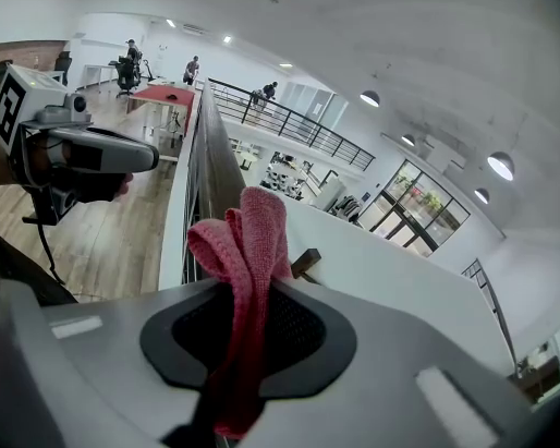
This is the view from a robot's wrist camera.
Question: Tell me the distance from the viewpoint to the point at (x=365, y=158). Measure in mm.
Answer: The point at (x=365, y=158) sits about 5988 mm away.

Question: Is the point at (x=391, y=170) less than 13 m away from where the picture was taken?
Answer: yes

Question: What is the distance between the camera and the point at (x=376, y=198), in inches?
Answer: 249 in.

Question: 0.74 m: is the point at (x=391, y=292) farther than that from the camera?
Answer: yes

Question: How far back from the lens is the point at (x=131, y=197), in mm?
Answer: It's 1008 mm away.

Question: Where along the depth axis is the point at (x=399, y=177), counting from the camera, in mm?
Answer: About 5516 mm from the camera.

